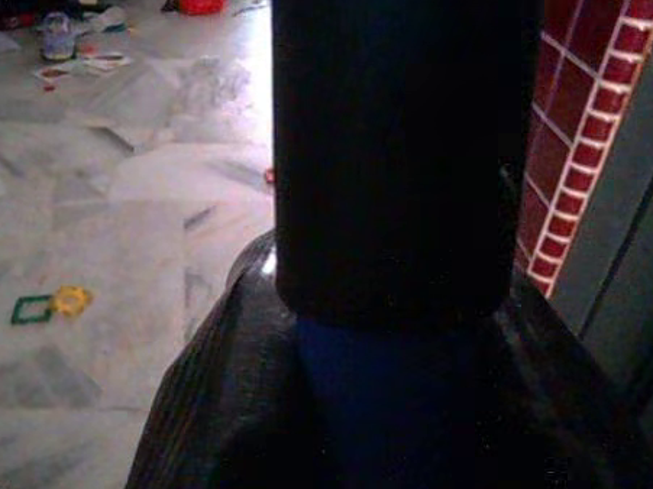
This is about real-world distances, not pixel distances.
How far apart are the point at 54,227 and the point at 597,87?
1.233 meters

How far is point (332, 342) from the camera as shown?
0.061 metres

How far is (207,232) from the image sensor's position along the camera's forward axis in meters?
1.336

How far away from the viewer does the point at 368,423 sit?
0.207ft

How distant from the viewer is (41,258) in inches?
48.64

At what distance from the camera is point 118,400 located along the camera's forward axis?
980 millimetres

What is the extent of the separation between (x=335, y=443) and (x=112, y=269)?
1.241 meters

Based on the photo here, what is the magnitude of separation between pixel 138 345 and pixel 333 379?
1.078m

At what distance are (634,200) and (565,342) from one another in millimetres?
401

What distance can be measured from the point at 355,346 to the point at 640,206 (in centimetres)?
42.2

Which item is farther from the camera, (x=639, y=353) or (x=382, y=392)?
(x=639, y=353)

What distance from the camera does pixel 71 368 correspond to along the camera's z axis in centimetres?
102.4

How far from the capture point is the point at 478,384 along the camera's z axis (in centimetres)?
6.4

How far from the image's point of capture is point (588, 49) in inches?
15.14

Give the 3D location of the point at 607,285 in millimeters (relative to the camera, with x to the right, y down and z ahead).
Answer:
(219, 32, 467)

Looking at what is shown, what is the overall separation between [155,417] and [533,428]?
0.039 metres

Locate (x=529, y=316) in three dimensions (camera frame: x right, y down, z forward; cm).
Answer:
(2.4, 0.8, 7.0)

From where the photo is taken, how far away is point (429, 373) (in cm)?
6.1

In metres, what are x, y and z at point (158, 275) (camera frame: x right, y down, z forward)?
(-0.349, 0.064, 1.215)
